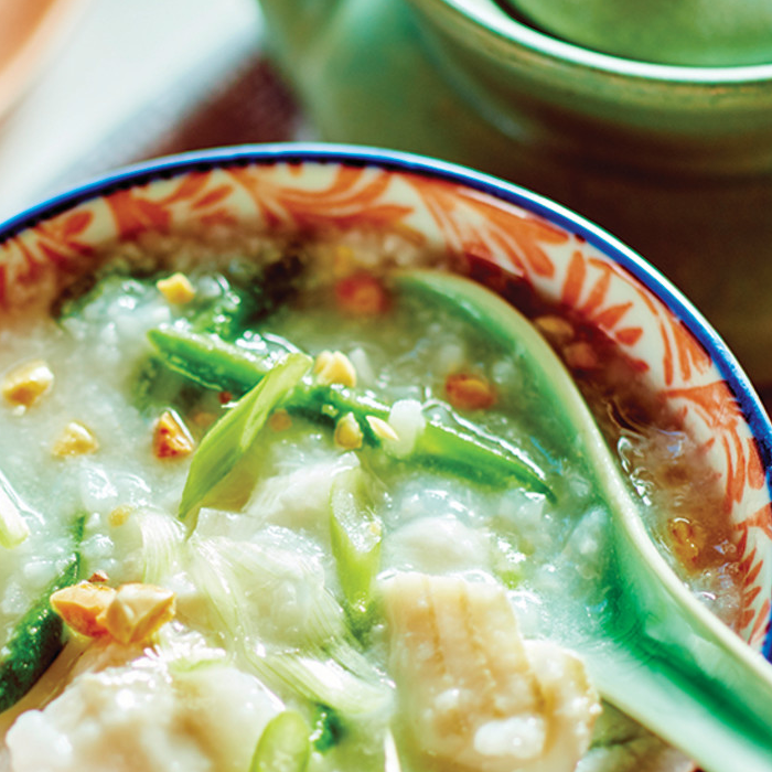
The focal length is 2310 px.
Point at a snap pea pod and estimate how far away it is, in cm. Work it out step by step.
Position in the image: (340, 404)
Opposite edges: (148, 333), (548, 483)
Span in the image = √((548 − 148)² + (483 − 333)²) = 427 px
Actual span ≈ 6.0 cm
Distance = focal length × actual span / span in the image = 2310 × 6.0 / 427 = 32.5 cm
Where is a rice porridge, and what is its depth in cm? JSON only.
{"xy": [266, 596], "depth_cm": 30.2}
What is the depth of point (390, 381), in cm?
32.9
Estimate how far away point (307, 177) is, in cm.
33.3
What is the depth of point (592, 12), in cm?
33.3
